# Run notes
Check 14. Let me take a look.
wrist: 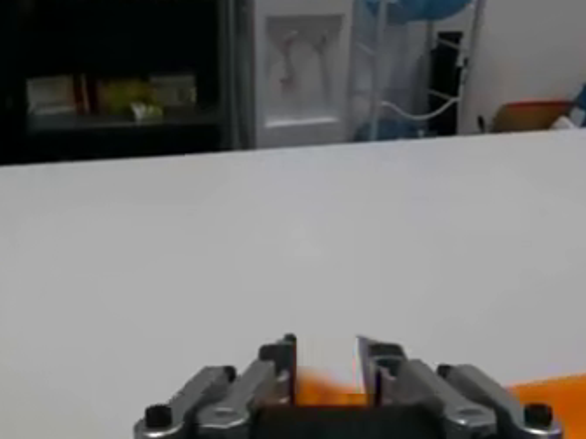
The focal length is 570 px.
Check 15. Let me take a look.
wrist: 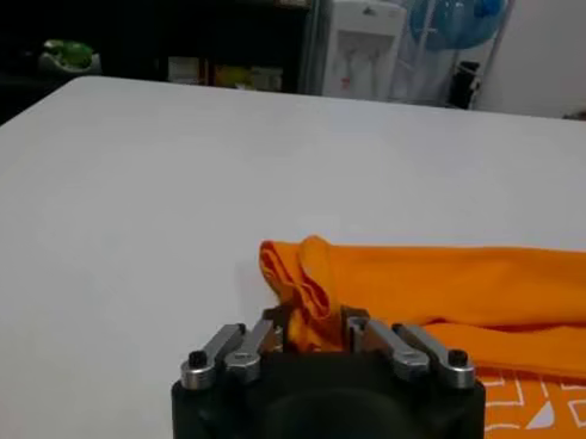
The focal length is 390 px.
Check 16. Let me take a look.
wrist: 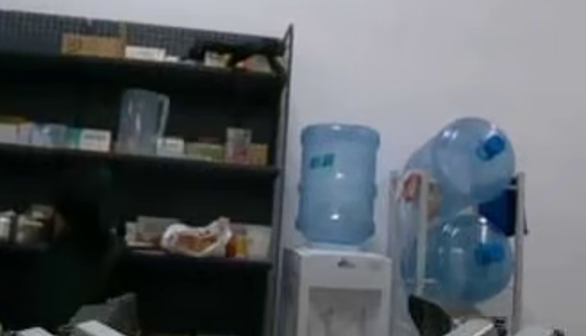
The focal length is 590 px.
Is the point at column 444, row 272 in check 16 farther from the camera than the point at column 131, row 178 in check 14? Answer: yep
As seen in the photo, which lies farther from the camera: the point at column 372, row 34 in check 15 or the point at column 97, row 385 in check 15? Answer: point at column 372, row 34 in check 15
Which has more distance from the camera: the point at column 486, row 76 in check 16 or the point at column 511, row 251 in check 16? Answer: point at column 486, row 76 in check 16
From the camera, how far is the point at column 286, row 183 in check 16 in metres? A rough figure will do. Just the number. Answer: 2.2
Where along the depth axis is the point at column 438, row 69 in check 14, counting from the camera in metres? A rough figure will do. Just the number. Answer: 2.1
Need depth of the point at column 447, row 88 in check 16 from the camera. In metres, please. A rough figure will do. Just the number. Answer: 2.4
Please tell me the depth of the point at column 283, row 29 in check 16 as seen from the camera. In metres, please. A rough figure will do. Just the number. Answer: 2.3
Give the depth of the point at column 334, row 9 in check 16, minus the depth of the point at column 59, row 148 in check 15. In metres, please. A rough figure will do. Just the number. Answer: 1.9
